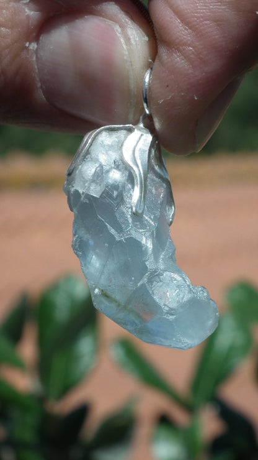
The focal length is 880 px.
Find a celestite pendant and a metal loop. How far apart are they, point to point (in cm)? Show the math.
Celestite pendant: pixel (133, 238), depth ≈ 12.8 cm
Metal loop: pixel (146, 91), depth ≈ 13.5 cm
Offset across the image ≈ 2.3 cm
Depth offset = 13.5 − 12.8 = 0.7 cm
Straight-line distance = √(offset across the image² + depth offset²) = √(2.3² + 0.7²) = 2.4 cm
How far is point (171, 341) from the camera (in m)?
0.127
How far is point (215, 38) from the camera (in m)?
0.129
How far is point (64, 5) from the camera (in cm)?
13.8
